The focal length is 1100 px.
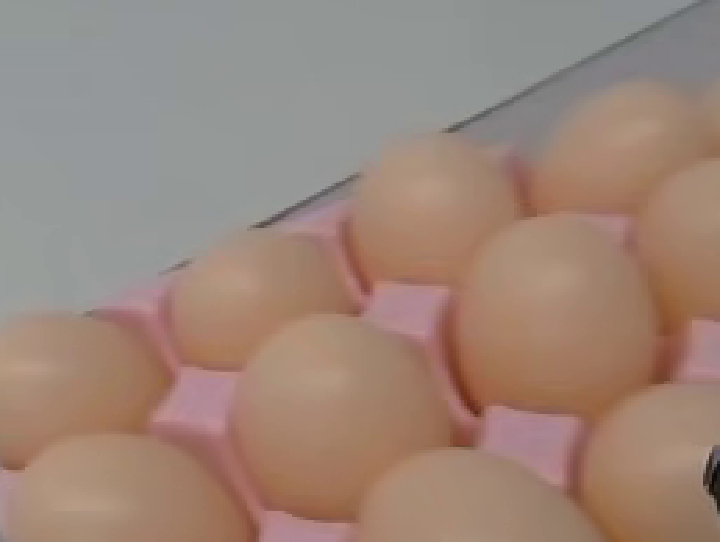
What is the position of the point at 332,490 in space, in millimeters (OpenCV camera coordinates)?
(-5, 41, 200)

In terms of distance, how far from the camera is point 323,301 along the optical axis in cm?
23.2

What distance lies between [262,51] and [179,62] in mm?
30

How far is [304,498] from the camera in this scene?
0.659 feet

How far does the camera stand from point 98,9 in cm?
43.9

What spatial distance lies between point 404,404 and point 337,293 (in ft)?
0.13

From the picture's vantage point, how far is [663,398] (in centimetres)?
18.8

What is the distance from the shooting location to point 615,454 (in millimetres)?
184

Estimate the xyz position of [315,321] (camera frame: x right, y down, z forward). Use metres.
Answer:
(-0.009, 0.010, 0.212)

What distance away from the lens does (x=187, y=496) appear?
196mm

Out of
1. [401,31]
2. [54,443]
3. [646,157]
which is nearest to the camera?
[54,443]

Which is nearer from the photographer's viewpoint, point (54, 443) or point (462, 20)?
point (54, 443)

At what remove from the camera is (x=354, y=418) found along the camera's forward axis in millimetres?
201

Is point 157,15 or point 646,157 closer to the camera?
point 646,157

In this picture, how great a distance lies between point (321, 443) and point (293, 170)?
6.03 inches

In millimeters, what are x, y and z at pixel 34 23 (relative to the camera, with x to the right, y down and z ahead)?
(-128, -97, 436)

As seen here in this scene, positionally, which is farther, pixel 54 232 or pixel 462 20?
pixel 462 20

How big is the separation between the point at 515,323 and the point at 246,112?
7.02 inches

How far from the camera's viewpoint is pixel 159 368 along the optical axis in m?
0.23

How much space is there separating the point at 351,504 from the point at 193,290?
6.1cm

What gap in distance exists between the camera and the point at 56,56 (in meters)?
0.41

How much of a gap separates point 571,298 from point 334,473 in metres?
0.06

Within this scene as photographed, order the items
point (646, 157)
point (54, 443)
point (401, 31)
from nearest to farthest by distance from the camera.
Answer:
point (54, 443) < point (646, 157) < point (401, 31)
